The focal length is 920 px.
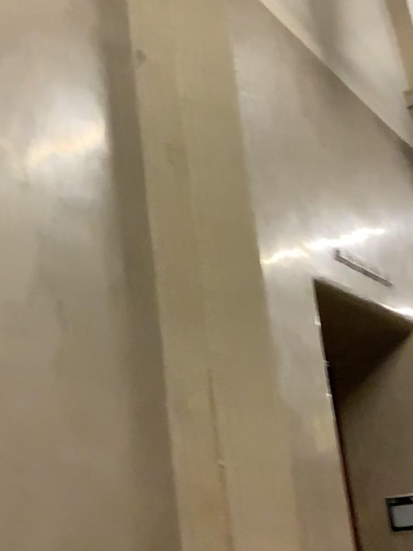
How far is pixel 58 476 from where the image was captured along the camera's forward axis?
8.31ft

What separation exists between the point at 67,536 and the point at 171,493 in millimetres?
521

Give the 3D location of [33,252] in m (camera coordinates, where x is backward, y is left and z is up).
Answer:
(-2.62, 0.50, 0.07)

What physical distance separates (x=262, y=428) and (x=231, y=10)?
2299mm

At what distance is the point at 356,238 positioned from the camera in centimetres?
475

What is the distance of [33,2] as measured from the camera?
2.90 metres

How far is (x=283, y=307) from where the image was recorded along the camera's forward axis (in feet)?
14.2

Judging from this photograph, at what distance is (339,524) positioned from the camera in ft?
12.9

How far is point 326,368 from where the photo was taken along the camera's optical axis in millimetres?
4448

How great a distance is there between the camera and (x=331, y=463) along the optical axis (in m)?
4.04

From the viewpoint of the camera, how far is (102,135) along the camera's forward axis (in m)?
3.13

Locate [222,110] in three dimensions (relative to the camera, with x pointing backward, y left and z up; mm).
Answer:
(-3506, -64, 639)

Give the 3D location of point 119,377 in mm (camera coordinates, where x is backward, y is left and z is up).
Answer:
(-2907, 274, -319)

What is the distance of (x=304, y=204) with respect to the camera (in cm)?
480
